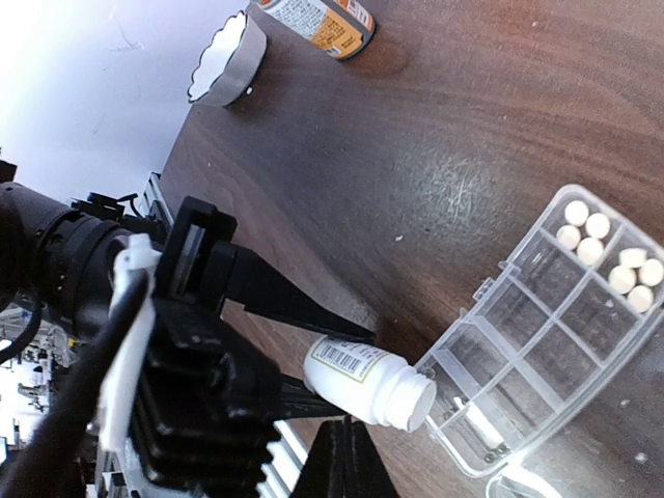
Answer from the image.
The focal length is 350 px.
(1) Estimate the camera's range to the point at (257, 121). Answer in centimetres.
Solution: 35.7 centimetres.
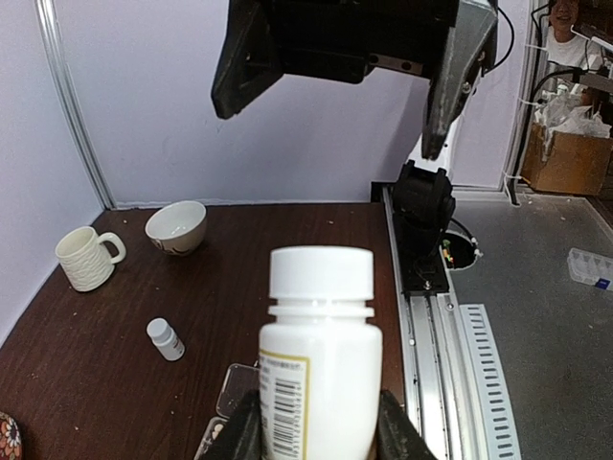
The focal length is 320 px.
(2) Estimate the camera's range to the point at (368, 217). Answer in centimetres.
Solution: 60.7 centimetres.
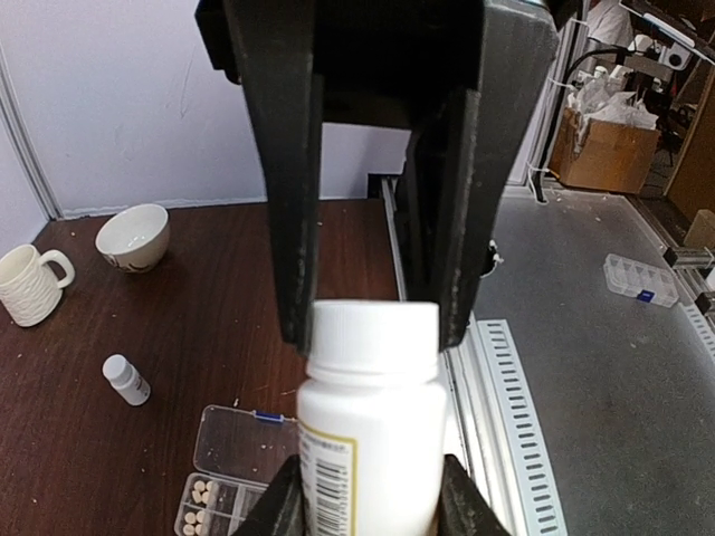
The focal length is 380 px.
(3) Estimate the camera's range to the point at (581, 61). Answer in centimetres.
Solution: 48.1 centimetres.
